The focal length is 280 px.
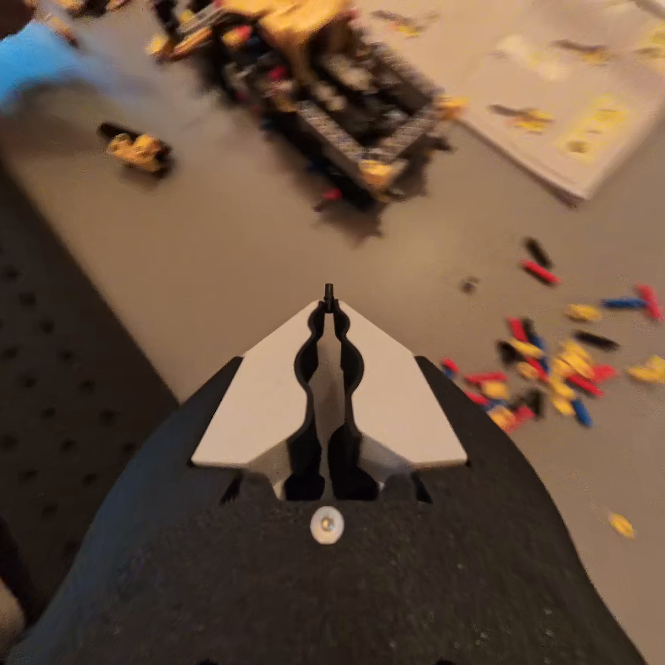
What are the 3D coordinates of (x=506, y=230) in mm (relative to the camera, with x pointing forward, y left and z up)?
(197, -123, 72)

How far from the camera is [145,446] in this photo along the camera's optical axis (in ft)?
0.220

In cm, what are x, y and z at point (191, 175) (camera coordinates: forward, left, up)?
(20.6, 10.4, 11.6)

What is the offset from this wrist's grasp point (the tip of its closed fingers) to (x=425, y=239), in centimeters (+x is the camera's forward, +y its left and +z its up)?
(4.4, -6.6, 5.1)

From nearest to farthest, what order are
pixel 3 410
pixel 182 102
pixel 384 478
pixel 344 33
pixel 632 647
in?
pixel 632 647 → pixel 384 478 → pixel 3 410 → pixel 344 33 → pixel 182 102

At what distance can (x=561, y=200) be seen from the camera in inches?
7.94

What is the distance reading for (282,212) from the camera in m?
0.200

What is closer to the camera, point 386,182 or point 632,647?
point 632,647

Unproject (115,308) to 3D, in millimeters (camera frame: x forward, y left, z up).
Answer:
(186, 145, 16)

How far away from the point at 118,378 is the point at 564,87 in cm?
37.8

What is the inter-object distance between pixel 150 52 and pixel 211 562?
345 millimetres

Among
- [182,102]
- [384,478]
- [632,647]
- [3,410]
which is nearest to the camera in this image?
[632,647]

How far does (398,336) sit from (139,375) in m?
0.161

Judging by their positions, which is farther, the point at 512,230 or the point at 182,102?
the point at 182,102

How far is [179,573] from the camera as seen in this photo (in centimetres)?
4.4

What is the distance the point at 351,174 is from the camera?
17.6cm

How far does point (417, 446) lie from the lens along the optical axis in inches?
2.63

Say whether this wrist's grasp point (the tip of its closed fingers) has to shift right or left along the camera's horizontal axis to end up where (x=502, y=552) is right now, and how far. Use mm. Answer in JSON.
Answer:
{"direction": "right", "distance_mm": 29}

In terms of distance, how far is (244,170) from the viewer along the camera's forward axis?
0.207m

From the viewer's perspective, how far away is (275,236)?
0.197m

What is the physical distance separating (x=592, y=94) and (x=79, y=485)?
0.433 meters

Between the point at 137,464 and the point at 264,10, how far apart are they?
223mm

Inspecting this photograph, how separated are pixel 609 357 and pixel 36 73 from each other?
0.471 metres

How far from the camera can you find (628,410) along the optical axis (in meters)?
0.173

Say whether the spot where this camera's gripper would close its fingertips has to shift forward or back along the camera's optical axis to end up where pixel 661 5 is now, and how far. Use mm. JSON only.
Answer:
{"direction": "forward", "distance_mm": 80}

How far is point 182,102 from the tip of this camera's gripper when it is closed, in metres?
0.212
